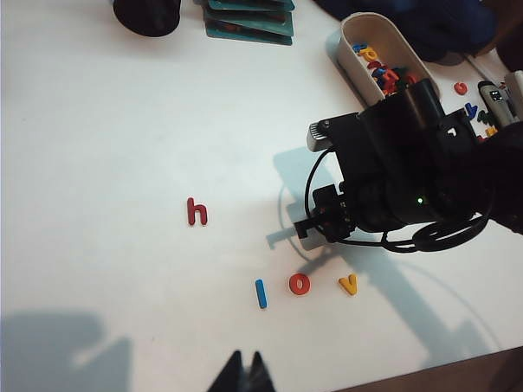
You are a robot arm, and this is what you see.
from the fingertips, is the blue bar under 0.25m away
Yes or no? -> no
